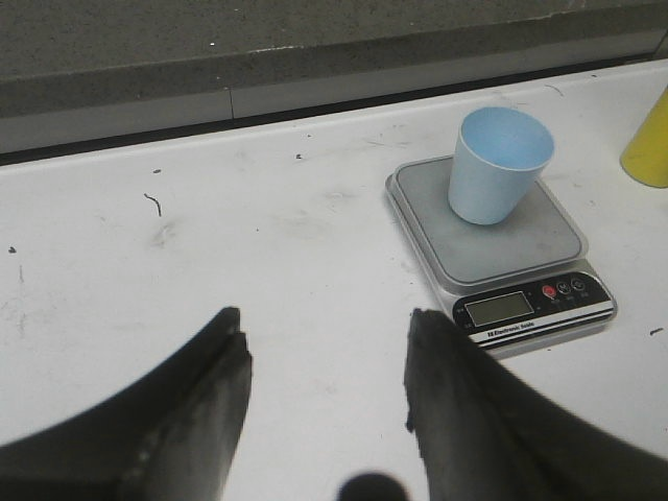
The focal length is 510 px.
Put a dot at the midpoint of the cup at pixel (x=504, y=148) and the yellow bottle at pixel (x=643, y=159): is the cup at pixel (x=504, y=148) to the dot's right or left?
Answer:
Left
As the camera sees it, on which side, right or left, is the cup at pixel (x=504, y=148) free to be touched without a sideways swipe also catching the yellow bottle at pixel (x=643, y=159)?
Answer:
Left
